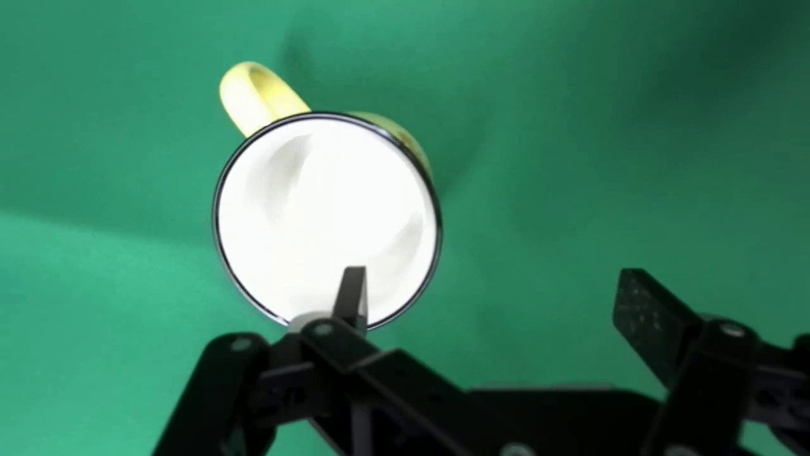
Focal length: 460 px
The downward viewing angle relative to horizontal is 71°.
